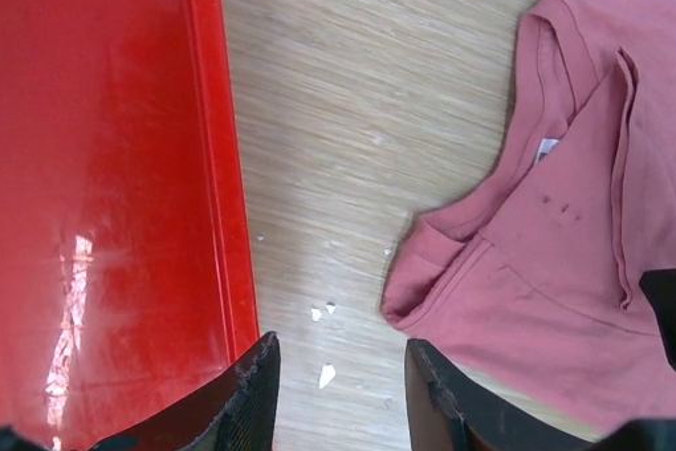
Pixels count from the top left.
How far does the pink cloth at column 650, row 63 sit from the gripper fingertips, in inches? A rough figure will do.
14 in
